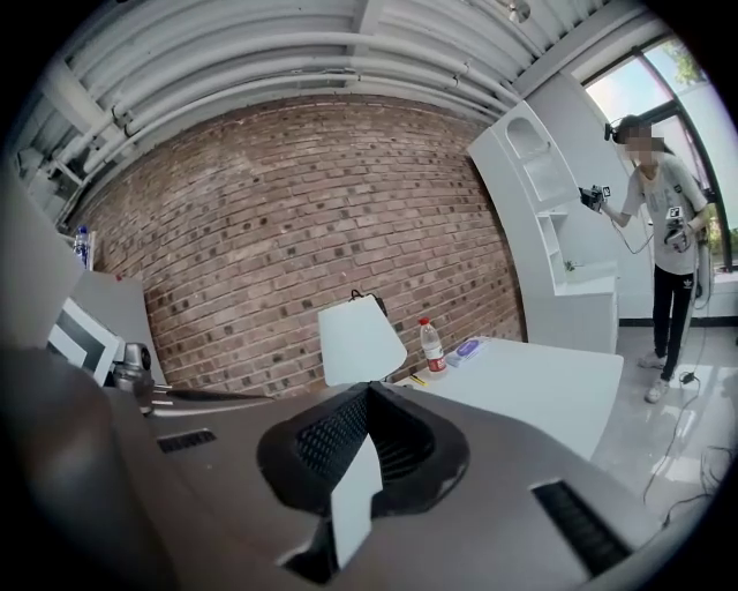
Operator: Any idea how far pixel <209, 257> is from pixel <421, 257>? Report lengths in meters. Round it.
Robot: About 0.99 m.
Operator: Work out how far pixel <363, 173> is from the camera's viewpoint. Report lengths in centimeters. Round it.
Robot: About 80 cm.
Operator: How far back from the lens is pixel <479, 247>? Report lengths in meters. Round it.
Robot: About 0.98 m.
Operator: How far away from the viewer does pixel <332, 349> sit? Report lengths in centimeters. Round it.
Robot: About 36 cm.
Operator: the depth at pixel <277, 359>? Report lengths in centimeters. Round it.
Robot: About 65 cm.
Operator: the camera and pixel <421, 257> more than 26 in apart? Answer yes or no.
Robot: Yes.
